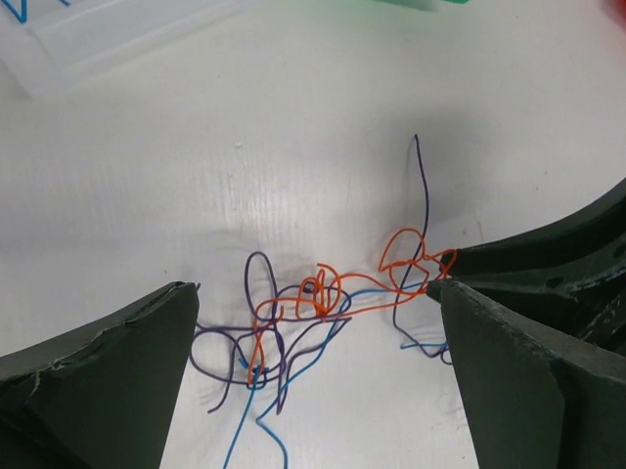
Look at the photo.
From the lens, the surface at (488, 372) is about 106 mm away.
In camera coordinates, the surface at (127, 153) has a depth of 227 mm.
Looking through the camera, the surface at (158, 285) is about 240 mm away.
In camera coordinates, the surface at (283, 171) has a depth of 263 mm.
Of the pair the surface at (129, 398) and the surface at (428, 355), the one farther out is the surface at (428, 355).
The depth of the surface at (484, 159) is 327 mm.
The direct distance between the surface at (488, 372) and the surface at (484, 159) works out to 256 mm.
